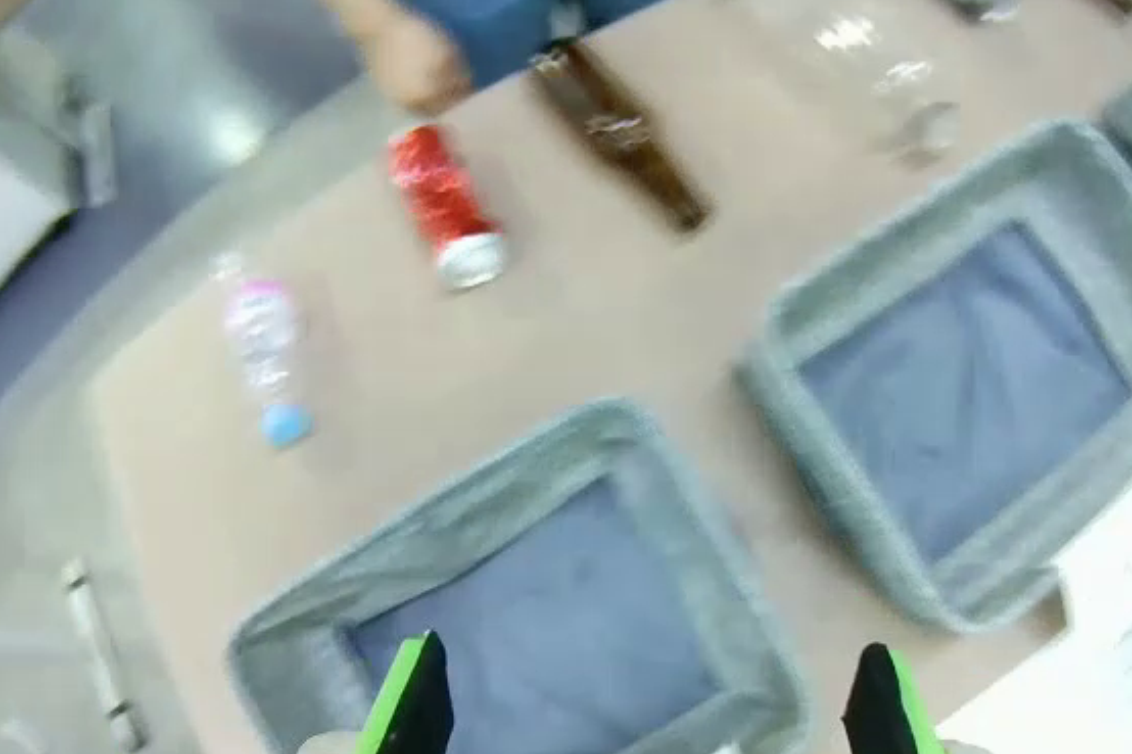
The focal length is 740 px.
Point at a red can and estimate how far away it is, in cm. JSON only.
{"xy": [442, 205], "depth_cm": 49.5}
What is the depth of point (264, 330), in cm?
49.8
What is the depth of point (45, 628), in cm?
153.7
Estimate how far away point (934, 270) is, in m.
0.46
